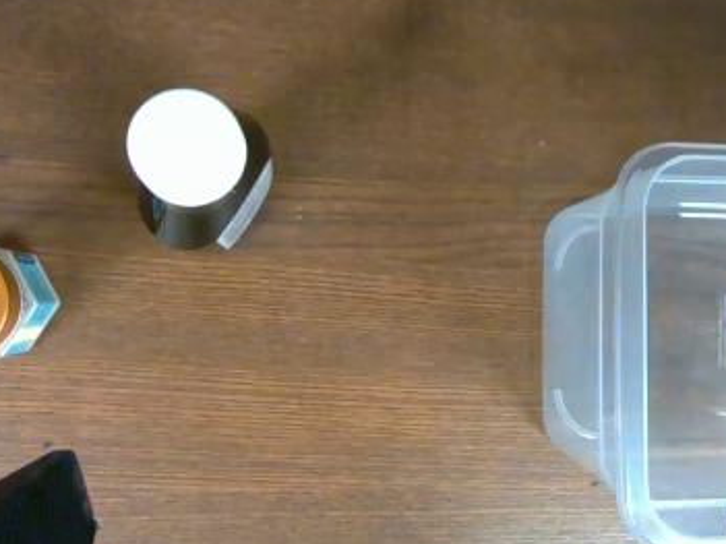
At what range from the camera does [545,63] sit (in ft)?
1.019

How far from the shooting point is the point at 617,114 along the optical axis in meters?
0.314

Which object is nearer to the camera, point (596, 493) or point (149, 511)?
point (149, 511)

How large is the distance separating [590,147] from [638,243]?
11.7 cm

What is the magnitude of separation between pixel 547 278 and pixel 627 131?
83 mm

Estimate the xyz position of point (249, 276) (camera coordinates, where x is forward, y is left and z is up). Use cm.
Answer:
(29.1, 4.8, -0.2)

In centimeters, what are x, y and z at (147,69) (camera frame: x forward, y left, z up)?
(29.0, 9.1, 8.6)

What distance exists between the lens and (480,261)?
303 mm

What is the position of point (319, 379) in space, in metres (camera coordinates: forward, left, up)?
(0.293, 0.018, -0.046)

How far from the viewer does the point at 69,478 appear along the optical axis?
0.095 metres

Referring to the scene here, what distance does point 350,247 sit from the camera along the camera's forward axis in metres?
0.297

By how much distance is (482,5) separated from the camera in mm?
308

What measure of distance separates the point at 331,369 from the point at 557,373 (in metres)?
0.103

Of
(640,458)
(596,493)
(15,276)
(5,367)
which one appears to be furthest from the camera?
(596,493)

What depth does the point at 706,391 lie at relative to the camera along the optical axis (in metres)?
0.313

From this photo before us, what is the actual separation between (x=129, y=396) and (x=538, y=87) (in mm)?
226

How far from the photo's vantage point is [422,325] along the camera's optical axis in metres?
0.299

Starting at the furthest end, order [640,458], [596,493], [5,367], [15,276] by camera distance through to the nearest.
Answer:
[596,493] → [5,367] → [15,276] → [640,458]

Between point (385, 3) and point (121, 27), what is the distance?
115 millimetres

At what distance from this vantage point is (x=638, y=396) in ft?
0.674

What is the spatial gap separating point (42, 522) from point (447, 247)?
0.758ft

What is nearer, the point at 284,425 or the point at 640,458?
the point at 640,458
